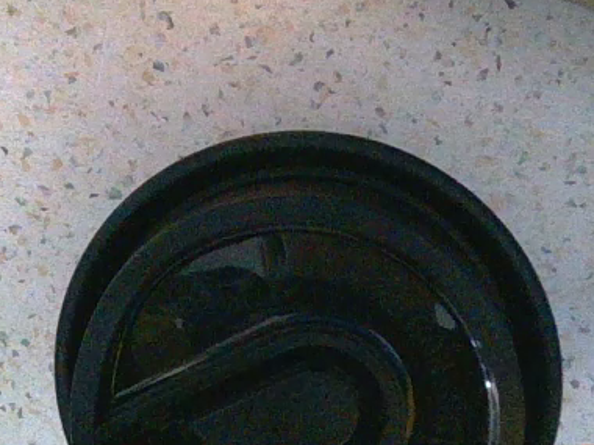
the spot at (x=468, y=386) depth from viewpoint - 10.0 cm.
farther from camera (the spot at (x=502, y=99) vs the spot at (x=339, y=292)) - The spot at (x=502, y=99).
depth to the spot at (x=135, y=345) - 9.9 cm.
distance from camera to the spot at (x=574, y=414) - 14.8 cm.
the spot at (x=357, y=405) distance from viewpoint - 10.0 cm.
distance from camera to the spot at (x=430, y=286) - 9.9 cm.
true distance the spot at (x=430, y=286) to the spot at (x=468, y=386) - 1.8 cm.
the spot at (x=357, y=405) distance from the spot at (x=339, y=292) - 1.9 cm.
